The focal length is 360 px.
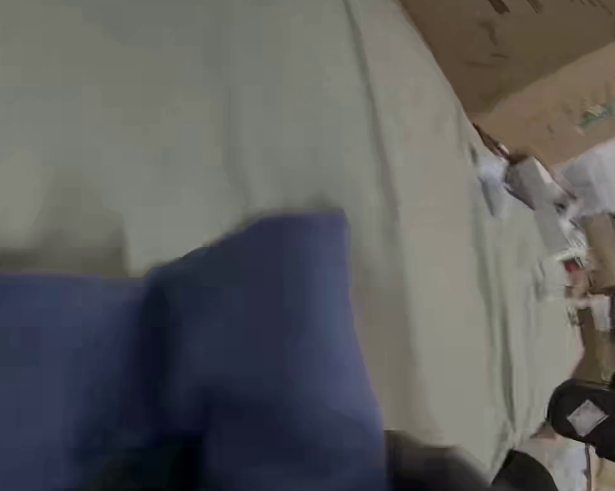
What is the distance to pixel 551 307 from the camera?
66.8 centimetres

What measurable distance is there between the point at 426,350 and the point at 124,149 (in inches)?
10.16

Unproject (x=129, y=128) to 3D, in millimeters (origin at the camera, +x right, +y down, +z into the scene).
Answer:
(-93, -65, 170)

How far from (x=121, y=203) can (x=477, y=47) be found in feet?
2.77

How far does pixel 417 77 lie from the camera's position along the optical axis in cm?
53.6

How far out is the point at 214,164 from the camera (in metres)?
0.20

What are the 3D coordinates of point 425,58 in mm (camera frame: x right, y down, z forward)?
(240, -384, 647)

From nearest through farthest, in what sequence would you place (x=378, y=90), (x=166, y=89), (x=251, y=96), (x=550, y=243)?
(x=166, y=89) → (x=251, y=96) → (x=378, y=90) → (x=550, y=243)

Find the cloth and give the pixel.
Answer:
(252, 392)

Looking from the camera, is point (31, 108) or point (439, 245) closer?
point (31, 108)

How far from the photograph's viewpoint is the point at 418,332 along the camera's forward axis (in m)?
0.28

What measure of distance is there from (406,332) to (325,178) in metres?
0.13

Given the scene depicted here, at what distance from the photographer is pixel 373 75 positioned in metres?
0.41

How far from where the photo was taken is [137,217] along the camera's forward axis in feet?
0.51

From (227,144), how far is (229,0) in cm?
18.0

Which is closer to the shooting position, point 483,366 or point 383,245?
point 383,245

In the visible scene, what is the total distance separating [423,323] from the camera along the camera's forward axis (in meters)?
0.28

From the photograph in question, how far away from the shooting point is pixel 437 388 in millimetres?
270
